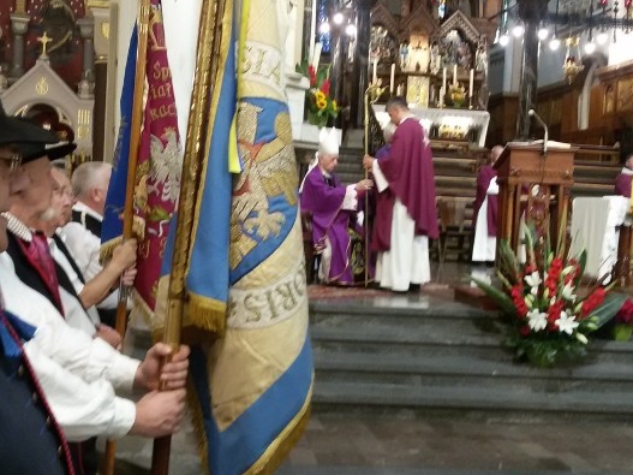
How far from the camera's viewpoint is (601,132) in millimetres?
18275

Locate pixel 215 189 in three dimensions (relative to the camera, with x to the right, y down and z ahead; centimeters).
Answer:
(-27, -13, 206)

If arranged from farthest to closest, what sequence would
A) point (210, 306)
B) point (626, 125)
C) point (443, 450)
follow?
point (626, 125), point (443, 450), point (210, 306)

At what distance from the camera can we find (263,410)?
218 cm

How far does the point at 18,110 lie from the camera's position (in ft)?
56.0

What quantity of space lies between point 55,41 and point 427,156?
43.9 ft

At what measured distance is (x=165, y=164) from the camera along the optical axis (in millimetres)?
2522

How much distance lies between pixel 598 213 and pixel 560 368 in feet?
13.8

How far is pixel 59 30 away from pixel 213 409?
17.2 m

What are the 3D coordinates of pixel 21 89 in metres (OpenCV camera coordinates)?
(-6.70, -3.35, 16.95)

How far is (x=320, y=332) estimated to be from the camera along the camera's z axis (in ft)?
18.0

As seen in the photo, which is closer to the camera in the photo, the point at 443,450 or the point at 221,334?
the point at 221,334

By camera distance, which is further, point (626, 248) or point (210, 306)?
point (626, 248)

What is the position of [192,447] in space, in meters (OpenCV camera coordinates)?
(-0.65, 1.10, 3.99)

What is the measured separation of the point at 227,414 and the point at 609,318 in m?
4.04

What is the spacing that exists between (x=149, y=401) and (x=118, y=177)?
1109 mm

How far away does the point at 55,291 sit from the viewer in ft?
7.38

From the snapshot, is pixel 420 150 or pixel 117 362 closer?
pixel 117 362

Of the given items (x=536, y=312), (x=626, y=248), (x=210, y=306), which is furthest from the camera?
(x=626, y=248)

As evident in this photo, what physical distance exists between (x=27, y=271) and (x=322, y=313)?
3710mm

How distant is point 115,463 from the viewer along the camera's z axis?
3728 millimetres

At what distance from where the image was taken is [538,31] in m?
18.8

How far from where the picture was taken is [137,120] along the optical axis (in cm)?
235
